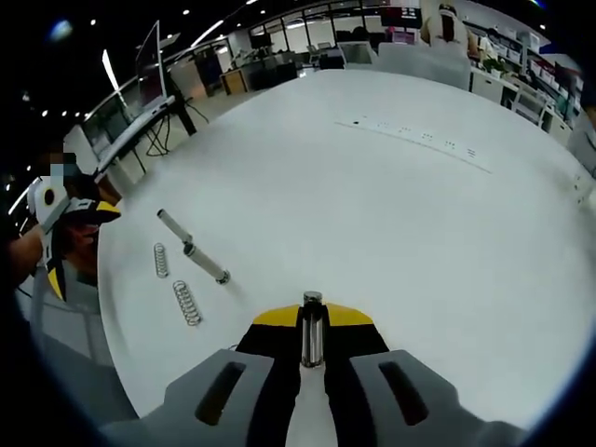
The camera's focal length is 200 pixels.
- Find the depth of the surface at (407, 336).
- 11.8 cm
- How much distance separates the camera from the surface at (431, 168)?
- 22.5 cm
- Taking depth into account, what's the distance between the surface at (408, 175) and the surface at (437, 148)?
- 10.1 cm
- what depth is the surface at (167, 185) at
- 34.5 cm
